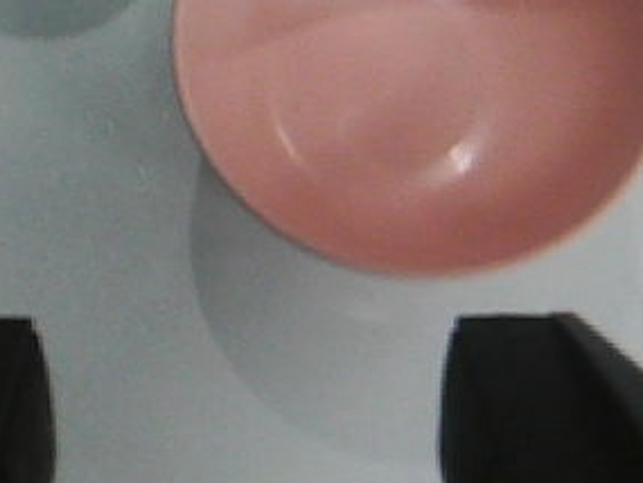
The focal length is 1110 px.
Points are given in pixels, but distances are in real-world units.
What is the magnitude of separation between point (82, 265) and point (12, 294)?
0.023 meters

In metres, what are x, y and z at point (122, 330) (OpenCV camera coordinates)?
(-0.060, 0.027, 0.336)

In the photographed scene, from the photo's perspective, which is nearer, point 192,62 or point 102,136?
point 192,62

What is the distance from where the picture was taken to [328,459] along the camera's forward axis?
337 mm

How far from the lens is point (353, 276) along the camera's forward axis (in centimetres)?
34.6

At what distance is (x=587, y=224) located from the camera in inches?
11.88

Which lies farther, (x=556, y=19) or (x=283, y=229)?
(x=556, y=19)

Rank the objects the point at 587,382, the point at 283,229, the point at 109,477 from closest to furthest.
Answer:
the point at 587,382 → the point at 283,229 → the point at 109,477

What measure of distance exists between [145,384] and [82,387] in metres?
0.019

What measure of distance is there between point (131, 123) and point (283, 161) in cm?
5.4

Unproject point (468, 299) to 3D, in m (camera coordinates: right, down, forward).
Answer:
(0.044, 0.017, 0.349)

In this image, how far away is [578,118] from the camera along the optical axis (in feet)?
1.117

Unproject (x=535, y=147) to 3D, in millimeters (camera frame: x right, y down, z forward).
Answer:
(65, -29, 343)

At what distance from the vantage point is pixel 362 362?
0.342 meters

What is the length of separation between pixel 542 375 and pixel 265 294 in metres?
0.239

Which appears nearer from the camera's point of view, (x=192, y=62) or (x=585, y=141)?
(x=192, y=62)

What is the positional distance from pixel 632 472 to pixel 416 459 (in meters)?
0.250

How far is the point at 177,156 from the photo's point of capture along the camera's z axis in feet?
1.136

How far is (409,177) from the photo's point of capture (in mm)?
342

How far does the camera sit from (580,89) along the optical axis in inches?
13.40

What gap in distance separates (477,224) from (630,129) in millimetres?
50

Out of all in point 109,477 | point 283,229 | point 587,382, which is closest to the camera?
point 587,382

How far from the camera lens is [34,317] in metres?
0.333
